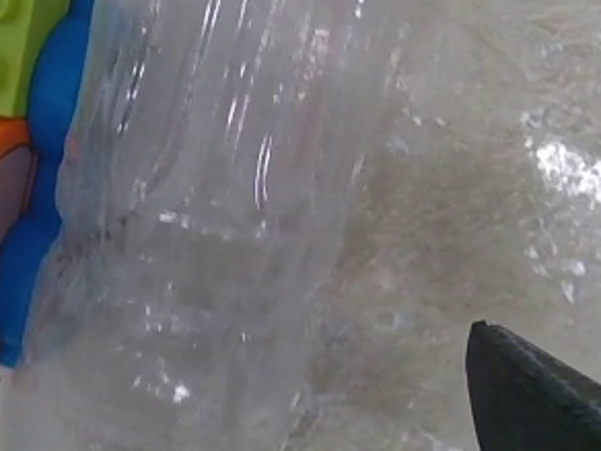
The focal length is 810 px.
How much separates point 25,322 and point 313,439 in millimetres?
80

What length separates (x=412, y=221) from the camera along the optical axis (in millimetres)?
201

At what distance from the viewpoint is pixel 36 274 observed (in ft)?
0.593

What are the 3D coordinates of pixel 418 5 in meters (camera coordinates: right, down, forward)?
(0.029, -0.054, 0.195)

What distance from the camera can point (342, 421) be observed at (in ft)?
0.684

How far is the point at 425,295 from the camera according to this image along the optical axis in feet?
0.663

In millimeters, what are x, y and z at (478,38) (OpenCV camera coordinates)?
(43, -45, 194)

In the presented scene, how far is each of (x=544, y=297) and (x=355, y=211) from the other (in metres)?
0.051

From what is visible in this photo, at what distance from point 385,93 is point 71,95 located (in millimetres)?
75

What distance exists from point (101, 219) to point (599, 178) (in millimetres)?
117

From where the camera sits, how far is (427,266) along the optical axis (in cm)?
20.1

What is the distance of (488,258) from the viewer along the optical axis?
0.199m

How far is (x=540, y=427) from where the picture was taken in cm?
11.1

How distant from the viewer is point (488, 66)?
0.637 ft

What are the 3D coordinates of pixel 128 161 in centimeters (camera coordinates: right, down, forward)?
(-3.6, -1.3, 16.8)

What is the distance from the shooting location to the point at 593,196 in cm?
19.4
